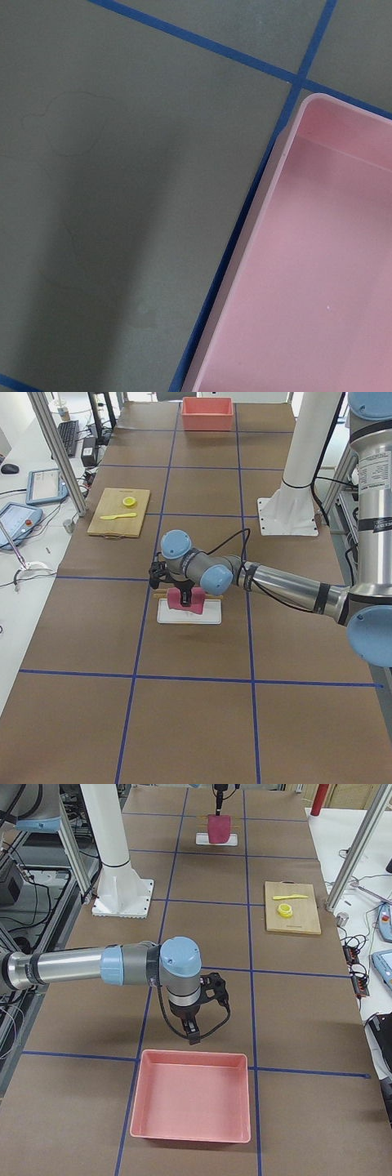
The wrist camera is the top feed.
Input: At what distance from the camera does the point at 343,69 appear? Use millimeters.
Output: ~389 millimeters
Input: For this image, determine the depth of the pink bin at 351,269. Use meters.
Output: ~0.386 meters
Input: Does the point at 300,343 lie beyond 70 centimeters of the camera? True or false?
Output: false
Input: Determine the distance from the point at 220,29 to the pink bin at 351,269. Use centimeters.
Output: ~28.0 centimeters
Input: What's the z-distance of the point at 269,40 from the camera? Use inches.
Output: ~15.3 inches
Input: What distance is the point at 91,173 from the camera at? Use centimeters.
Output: ~38.2 centimeters
